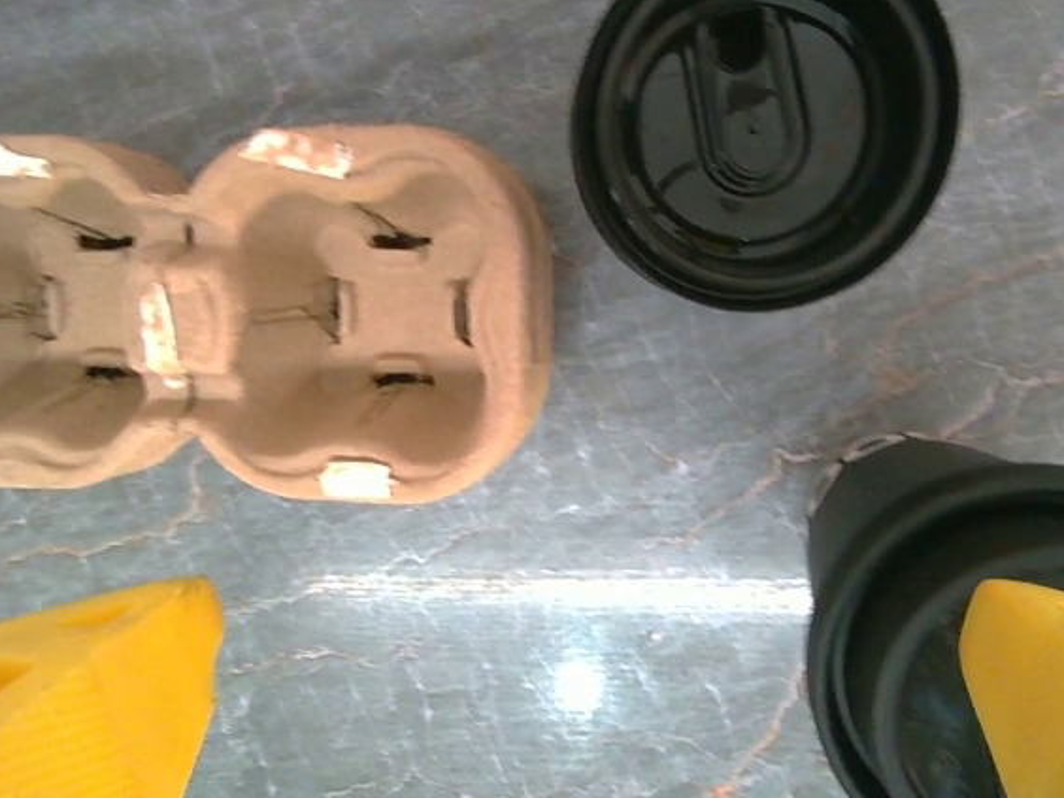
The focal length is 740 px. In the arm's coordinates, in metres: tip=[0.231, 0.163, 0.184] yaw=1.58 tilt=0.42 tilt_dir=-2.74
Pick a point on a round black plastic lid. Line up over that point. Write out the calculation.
Round black plastic lid: pixel (764, 100)
Spot straight below the gripper: (676, 406)
Gap right in the image: about 0.026 m
Gap up in the image: about 0.089 m
Image right, in the arm's axes = (cos(yaw), sin(yaw)) = (cos(1.58), sin(1.58)) = (-0.009, 1.000)
Image up, in the arm's axes = (-sin(yaw), cos(yaw)) = (-1.000, -0.009)
Move = gap right * image right + gap up * image up = 0.026 * (-0.009, 1.000) + 0.089 * (-1.000, -0.009) = (-0.089, 0.025) m
Goal = tip + move = (0.231, 0.163) + (-0.089, 0.025) = (0.142, 0.188) m
Distance to move = sqrt((-0.089)^2 + 0.025^2) = 0.092 m
Lined up before moving (within 0.02 m)? 0.092 >= 0.02, so no
